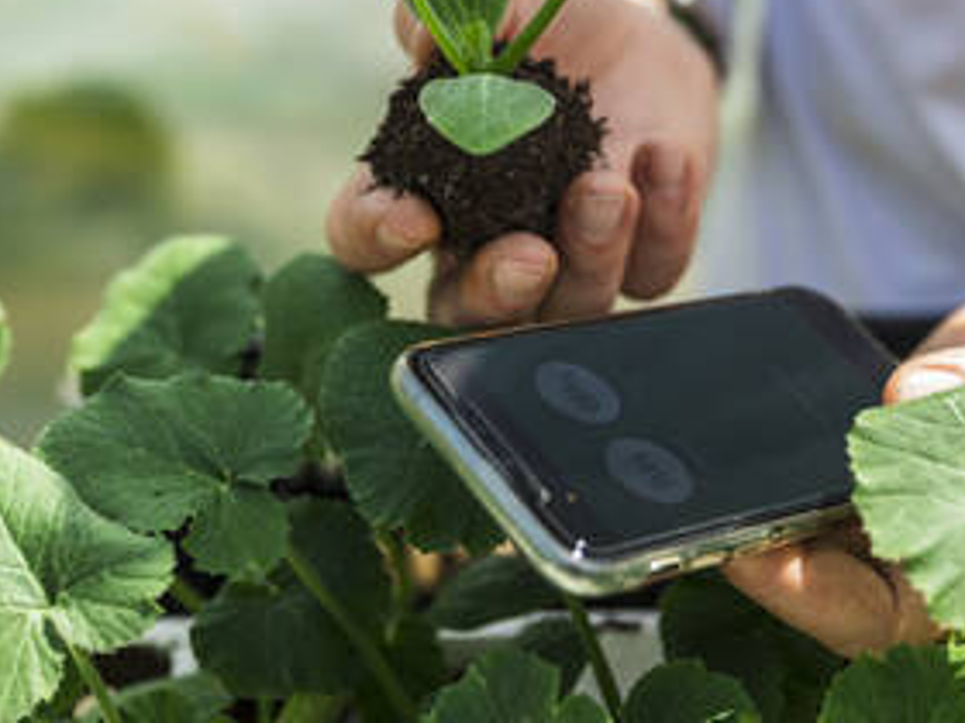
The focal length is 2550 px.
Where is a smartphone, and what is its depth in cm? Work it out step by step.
Location: (653, 432)
Endpoints: (435, 445), (880, 401)
Size in pixels = sqrt((880 - 435)^2 + (445 - 401)^2) = 447 px
True size ≈ 11.0 cm
Distance = focal length * true size / size in pixels = 2550 * 11.0 / 447 = 62.8 cm
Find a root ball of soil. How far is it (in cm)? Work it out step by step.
Location: (487, 177)
Endpoints: (373, 170), (597, 153)
Size in pixels = sqrt((597 - 373)^2 + (170 - 153)^2) = 225 px
True size ≈ 6.0 cm
Distance = focal length * true size / size in pixels = 2550 * 6.0 / 225 = 68.0 cm
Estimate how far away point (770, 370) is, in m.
0.674
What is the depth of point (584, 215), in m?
0.694
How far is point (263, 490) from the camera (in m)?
0.636
